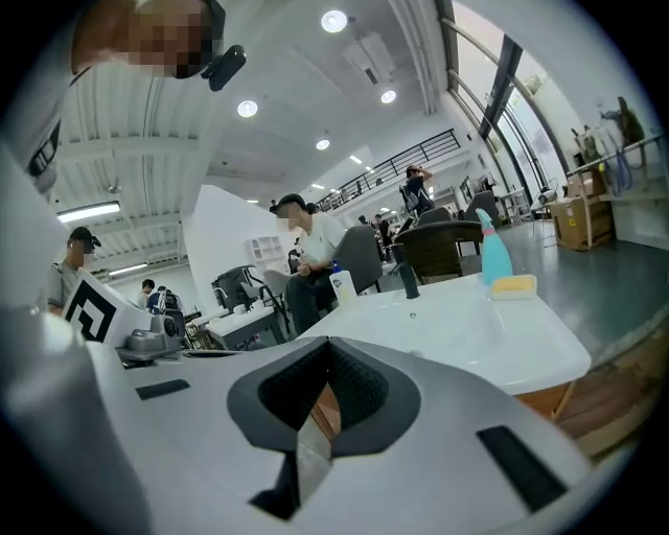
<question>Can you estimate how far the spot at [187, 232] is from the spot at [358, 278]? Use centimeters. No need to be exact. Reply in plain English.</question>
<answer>Straight-line distance, the spot at [358, 278] to the spot at [187, 232]: 335 centimetres.</answer>
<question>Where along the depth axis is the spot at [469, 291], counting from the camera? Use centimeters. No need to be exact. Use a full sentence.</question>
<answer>The photo places the spot at [469, 291] at a depth of 35 centimetres.</answer>
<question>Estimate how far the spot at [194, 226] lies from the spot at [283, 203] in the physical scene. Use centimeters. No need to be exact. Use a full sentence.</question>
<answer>The Euclidean distance from the spot at [283, 203] to the spot at [194, 226] measures 288 centimetres.</answer>
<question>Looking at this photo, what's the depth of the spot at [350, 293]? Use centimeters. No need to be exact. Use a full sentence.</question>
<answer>Along the camera's viewing axis, the spot at [350, 293] is 59 centimetres out.</answer>
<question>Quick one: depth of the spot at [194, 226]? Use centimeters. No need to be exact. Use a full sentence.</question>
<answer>The camera sees the spot at [194, 226] at a depth of 254 centimetres.</answer>
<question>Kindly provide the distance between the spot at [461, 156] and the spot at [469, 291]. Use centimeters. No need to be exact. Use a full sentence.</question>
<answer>The segment joining the spot at [461, 156] and the spot at [469, 291] has a length of 606 centimetres.</answer>
